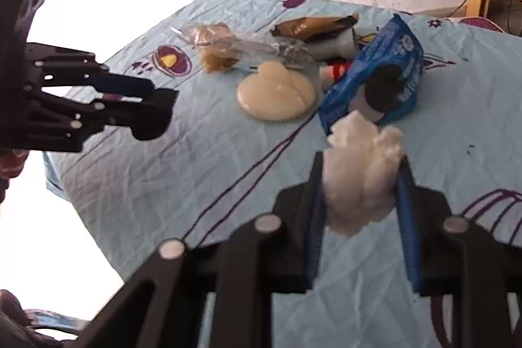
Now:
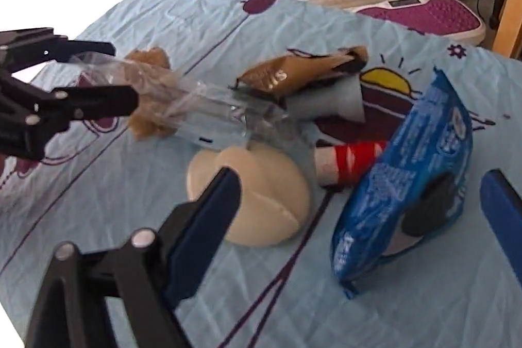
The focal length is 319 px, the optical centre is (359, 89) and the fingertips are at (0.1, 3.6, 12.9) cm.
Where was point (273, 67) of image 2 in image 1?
[297, 22]
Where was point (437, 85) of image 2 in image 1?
[393, 21]
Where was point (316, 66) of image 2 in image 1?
[325, 21]
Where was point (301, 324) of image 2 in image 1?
[297, 165]
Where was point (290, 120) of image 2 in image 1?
[307, 53]
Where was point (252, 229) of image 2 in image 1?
[275, 108]
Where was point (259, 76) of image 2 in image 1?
[288, 26]
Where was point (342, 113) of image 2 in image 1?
[342, 54]
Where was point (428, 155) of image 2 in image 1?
[383, 56]
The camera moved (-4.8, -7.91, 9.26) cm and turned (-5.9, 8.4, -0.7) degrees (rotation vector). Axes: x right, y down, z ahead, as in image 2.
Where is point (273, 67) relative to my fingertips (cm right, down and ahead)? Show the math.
Same point in image 1: (297, 22)
Lens distortion: small
Without the rotation = (297, 22) rotated by (5.9, -8.4, 0.7) degrees = (245, -18)
Disparity in y = -18 - 67 = -85 px
Pixels from centre = -18 - 89 = -107 px
Depth = (focal length · move down - pixels from centre · move ahead) / disparity = (319 · (-7.91) - (-107) · 9.26) / (-85) = (-2523.29 - (-990.82)) / (-85) = -1532.47 / (-85) = 18.0 cm
Right of the camera ≈ -5.0 cm
Down from the camera ≈ -1.3 cm
Offset = (right, down, depth) - fingertips = (-5.0, -1.3, 18.0) - (0.1, 3.6, 12.9) = (-5.1, -4.9, 5.1) cm
Between the fingers? no
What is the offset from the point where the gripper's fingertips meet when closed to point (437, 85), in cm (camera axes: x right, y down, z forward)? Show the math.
Same point in image 1: (393, 21)
Lens distortion: small
Without the rotation = (393, 21) rotated by (5.9, -8.4, 0.7) degrees = (347, -14)
Disparity in y = -14 - 85 = -99 px
Pixels from centre = -14 - 89 = -103 px
Depth = (focal length · move down - pixels from centre · move ahead) / disparity = (319 · (-7.91) - (-103) · 9.26) / (-99) = (-2523.29 - (-953.78)) / (-99) = -1569.51 / (-99) = 15.9 cm
Right of the camera = (x - centre x) · depth / focal length = (437 - 359) · 15.9 / 319 = 3.9 cm
Down from the camera = (y - centre y) · depth / focal length = (85 - 89) · 15.9 / 319 = -0.2 cm
Offset = (right, down, depth) - fingertips = (3.9, -0.2, 15.9) - (0.1, 3.6, 12.9) = (3.8, -3.8, 3.0) cm
Between the fingers? no
